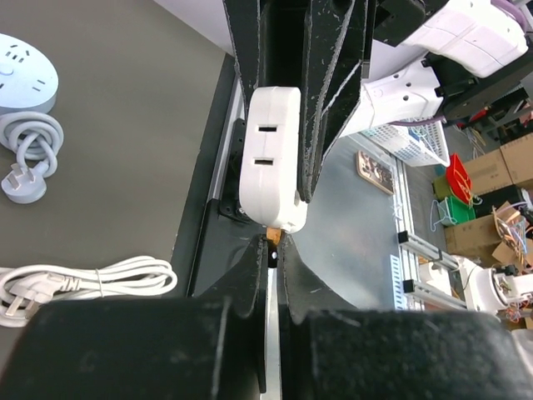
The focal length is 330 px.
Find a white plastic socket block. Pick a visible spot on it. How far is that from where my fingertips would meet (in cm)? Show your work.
Where the fingertips would meet: at (272, 242), depth ≈ 14.9 cm
White plastic socket block: at (269, 196), depth ≈ 11.7 cm
Forward = object depth - fingertip depth = 11.7 - 14.9 = -3.2 cm
Right of the fingertips ≈ -0.1 cm
Down from the fingertips ≈ -2.1 cm
Straight-line distance = √(forward² + right² + down²) = √((-3.2)² + (-0.1)² + (-2.1)²) = 3.8 cm
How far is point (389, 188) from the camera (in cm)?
85.9
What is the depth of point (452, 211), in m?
2.978
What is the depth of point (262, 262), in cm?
11.0
